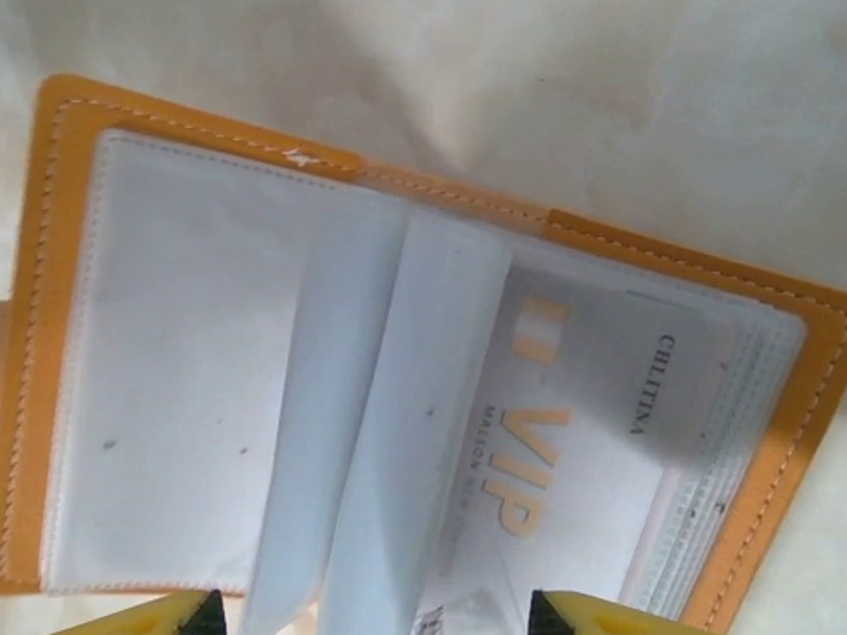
Should the hand be moved left or right to match up with the open orange-tan leather wallet at (54,343)?
left
how far do I still have to push forward to be even with the open orange-tan leather wallet at (54,343)
Measure in inches. Roughly is fine.
2 inches
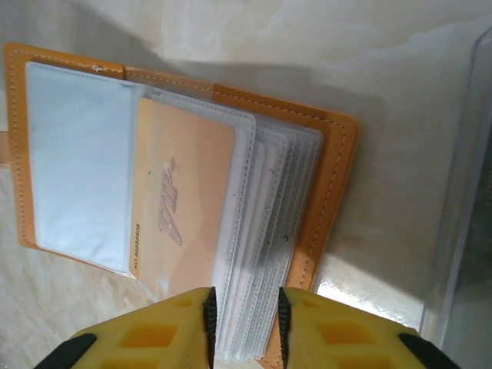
Should the hand be moved left or right to match up with the grey-blue card at (77,161)?
left
